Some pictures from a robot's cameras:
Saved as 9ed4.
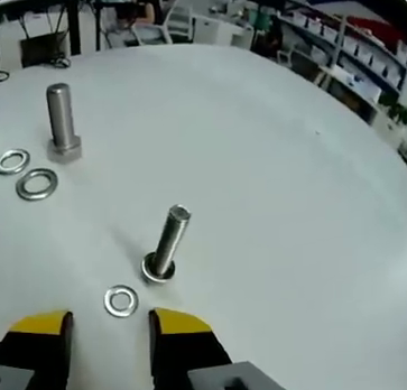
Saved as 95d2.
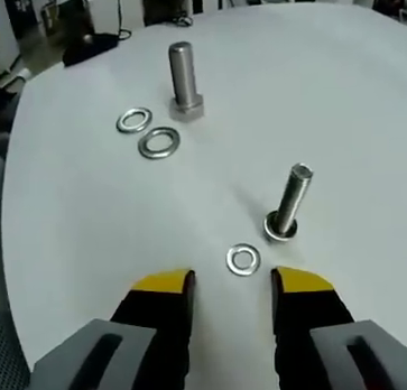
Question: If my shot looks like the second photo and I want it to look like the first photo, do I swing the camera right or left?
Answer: right

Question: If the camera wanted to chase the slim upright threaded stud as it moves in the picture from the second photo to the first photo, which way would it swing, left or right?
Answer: left

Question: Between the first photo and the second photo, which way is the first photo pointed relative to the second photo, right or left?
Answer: right

